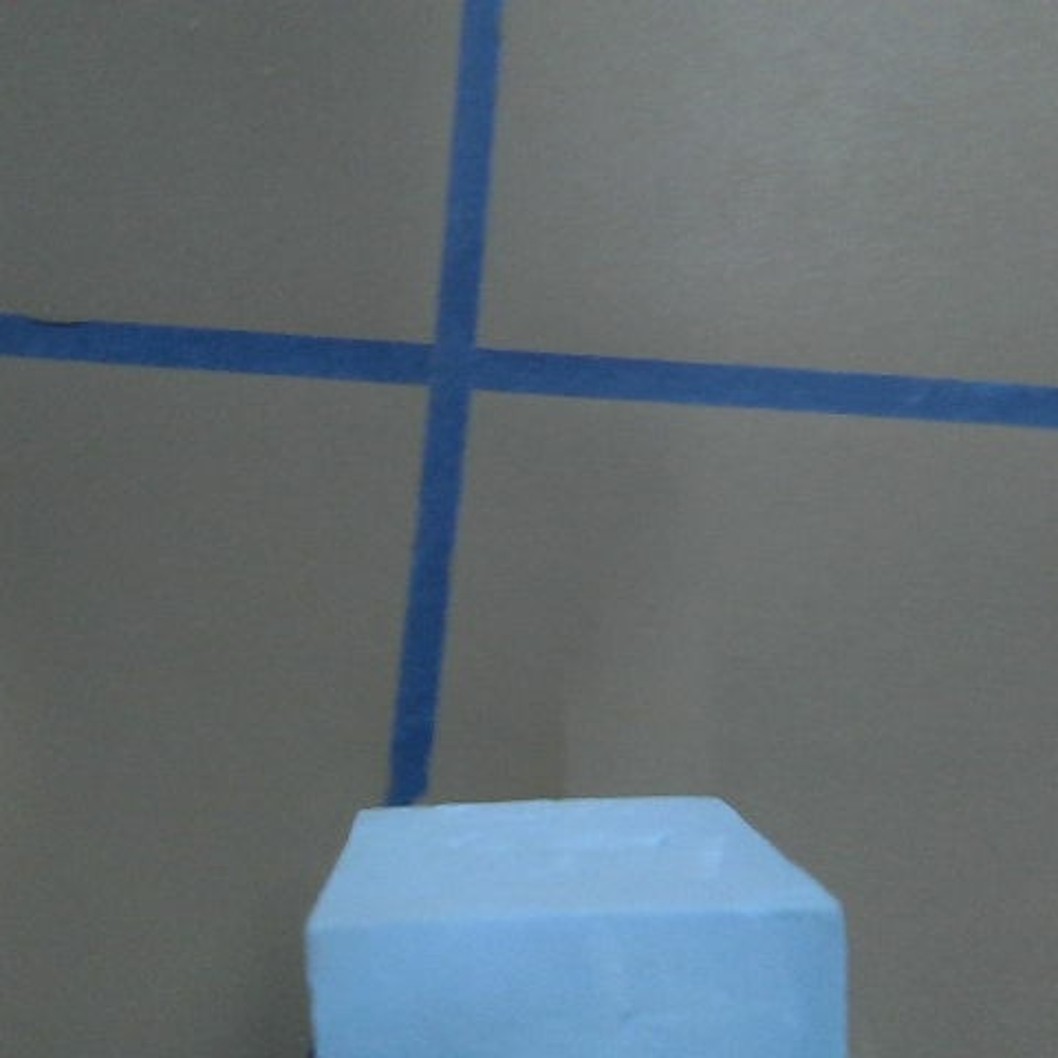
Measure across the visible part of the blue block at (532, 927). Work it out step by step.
Real size ≈ 6.9 cm
Opposite edges: (309, 927), (843, 927)
Size in the image = 843 - 309 = 534 px
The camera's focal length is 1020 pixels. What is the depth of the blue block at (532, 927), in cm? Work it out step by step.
Distance from the camera = focal length × real size / size in the image = 1020 × 6.9 / 534 = 13.2 cm
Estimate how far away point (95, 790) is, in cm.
23.4
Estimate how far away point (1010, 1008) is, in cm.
23.0
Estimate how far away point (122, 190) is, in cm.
24.3
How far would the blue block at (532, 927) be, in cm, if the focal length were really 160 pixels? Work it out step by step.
Distance from the camera = focal length × real size / size in the image = 160 × 6.9 / 534 = 2.1 cm
